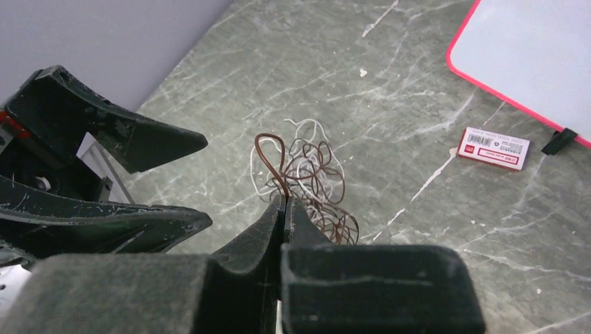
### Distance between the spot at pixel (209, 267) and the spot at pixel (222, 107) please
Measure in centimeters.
Estimated: 53.4cm.

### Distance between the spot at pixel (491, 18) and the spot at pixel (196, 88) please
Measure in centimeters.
Estimated: 47.7cm.

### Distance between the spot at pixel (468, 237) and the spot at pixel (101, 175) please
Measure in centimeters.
Estimated: 63.9cm.

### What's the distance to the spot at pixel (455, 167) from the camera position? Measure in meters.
The spot at pixel (455, 167) sits about 0.386m away.

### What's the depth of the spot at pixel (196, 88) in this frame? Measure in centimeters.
Its depth is about 57.2cm.

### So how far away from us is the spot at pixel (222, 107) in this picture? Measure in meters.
About 0.539m from the camera.

